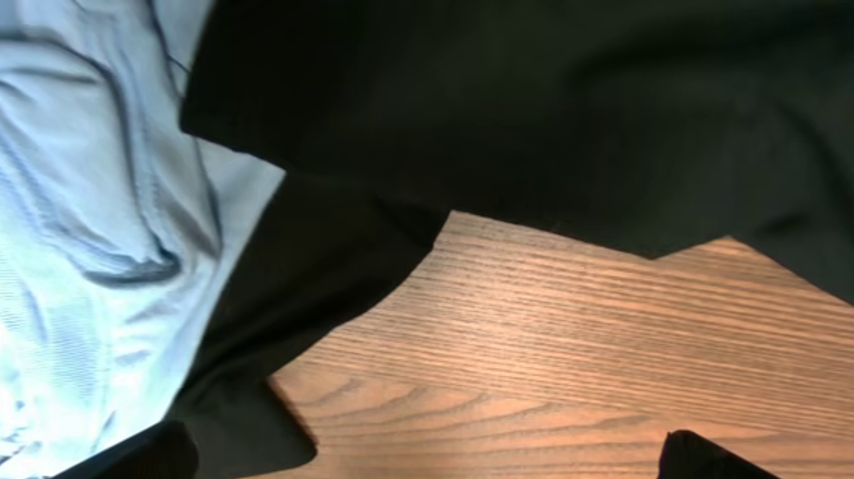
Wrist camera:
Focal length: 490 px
Q1. Along the approach vector, what's the offset from the TCP to the light-blue garment located at (x=100, y=209)?
A: 8.5 cm
B: 14.9 cm
C: 2.8 cm
D: 4.8 cm
A1. A

Q2. Is the black garment located at (x=643, y=126) positioned to the left or right of the gripper in this frame?
A: left
B: right
A2. B

Q3. Where does the light-blue garment located at (x=100, y=209) sit, left or right, with respect to the gripper?
A: right
B: left
A3. B

